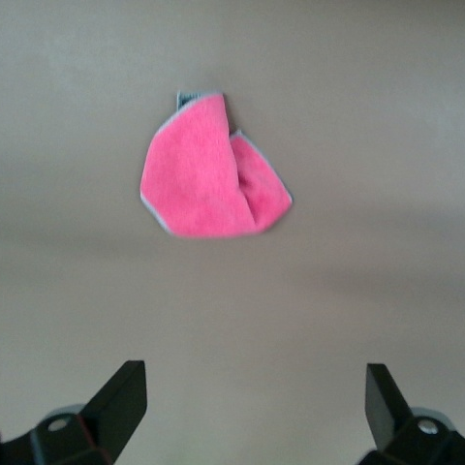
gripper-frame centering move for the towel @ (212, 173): Left: 7.5 centimetres, up: 9.8 centimetres
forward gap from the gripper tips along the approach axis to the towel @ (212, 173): 31.4 centimetres
